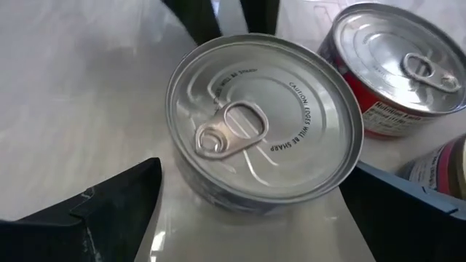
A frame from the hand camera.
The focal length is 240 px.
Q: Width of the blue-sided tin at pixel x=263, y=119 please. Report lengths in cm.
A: about 7.6 centimeters
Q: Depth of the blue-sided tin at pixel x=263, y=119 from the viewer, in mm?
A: about 94 millimeters
